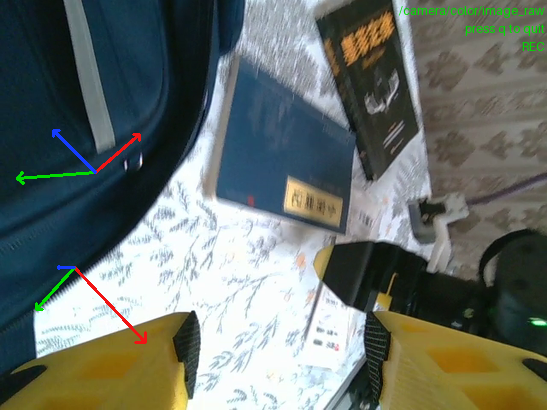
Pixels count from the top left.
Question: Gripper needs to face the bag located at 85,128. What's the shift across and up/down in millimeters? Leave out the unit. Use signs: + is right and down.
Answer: (-82, -40)

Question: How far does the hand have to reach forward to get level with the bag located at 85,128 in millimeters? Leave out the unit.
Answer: 69

